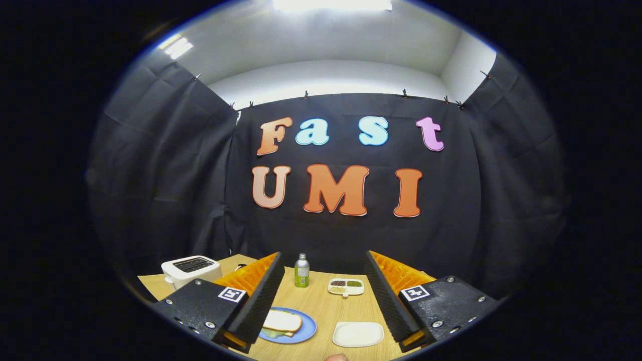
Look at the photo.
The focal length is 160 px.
The wooden table seen at (321, 303) lies at a distance from the small green-labelled bottle seen at (301, 271) of about 7.3 inches.
Weighing the small green-labelled bottle seen at (301, 271) against the wooden table seen at (321, 303) for camera distance, the nearer is the wooden table.
Straight-line distance, the surface at (433, 153) to the white divided dish seen at (346, 287): 39.6 inches.
The distance of the surface at (344, 261) from the surface at (353, 282) is about 9.6 inches.
Comparing how far the surface at (314, 294) and the surface at (217, 145) are from the camera, the nearer is the surface at (314, 294).
The white divided dish seen at (346, 287) sits 23.7 inches from the camera.
